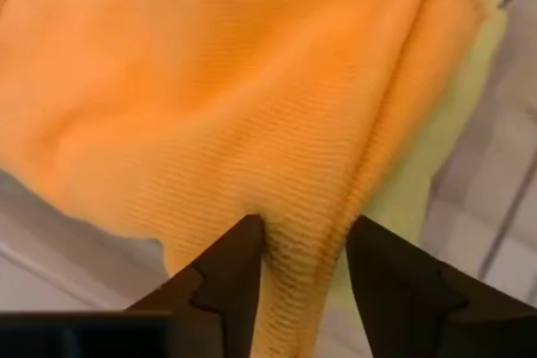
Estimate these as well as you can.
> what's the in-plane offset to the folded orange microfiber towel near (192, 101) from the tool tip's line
Jog 1.5 inches to the left and 1.0 inches up.
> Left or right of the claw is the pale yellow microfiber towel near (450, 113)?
right
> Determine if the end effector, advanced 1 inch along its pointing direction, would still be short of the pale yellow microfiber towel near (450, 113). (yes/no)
yes
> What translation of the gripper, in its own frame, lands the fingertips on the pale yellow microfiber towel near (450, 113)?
In the end effector's own frame, reaching the pale yellow microfiber towel near (450, 113) takes a move of 2.3 inches to the right, 0.8 inches up and 1.9 inches forward.
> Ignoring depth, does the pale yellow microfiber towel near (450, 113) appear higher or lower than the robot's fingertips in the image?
The pale yellow microfiber towel near (450, 113) is higher in the image.
